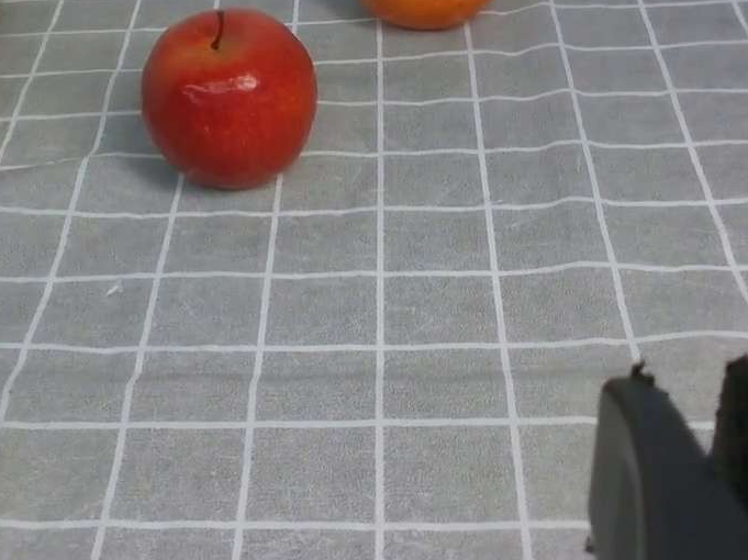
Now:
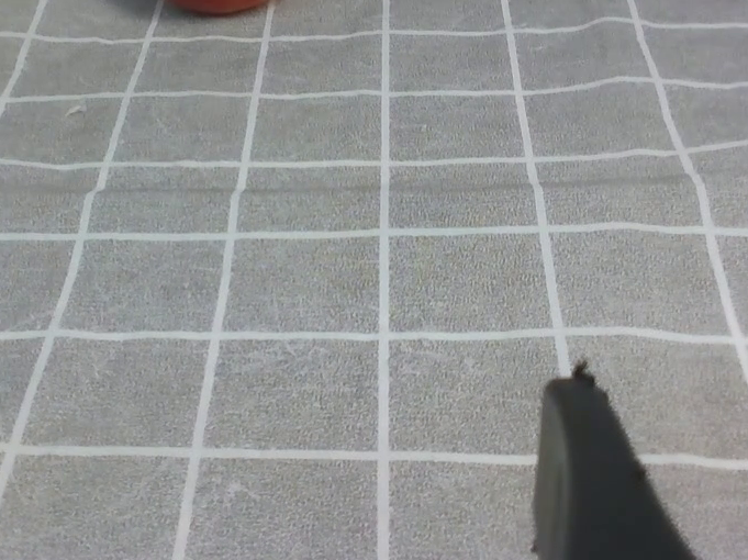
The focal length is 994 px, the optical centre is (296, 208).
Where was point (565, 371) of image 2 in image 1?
out of view
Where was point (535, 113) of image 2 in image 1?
[509, 296]
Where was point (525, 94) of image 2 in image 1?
[500, 275]
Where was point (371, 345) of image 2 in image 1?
[369, 535]
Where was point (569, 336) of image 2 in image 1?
[532, 529]
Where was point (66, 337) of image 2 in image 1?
[115, 527]
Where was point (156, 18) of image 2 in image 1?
[179, 191]
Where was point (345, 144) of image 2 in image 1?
[346, 328]
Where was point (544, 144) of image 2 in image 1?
[515, 329]
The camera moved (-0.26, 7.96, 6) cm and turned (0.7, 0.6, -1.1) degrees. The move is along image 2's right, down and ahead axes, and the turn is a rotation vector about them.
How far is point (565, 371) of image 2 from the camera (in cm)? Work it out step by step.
Same point in image 1: out of view, so can't triangulate
Depth ≈ 27.6 cm
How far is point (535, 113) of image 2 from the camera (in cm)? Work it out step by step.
Same point in image 1: (509, 296)
Lens distortion: small
Corrected for the turn = (509, 296) rotated by (-0.7, -0.6, 1.1) degrees = (497, 312)
Shift in y = 312 - 113 = 199 px
Pixels from centre = 312 - 208 = 104 px
Depth = (focal length × move down - pixels from centre × move ahead) / shift = (994 × 7.96 - 104 × 6) / 199 = (7912.24 - 624) / 199 = 7288.24 / 199 = 36.6 cm
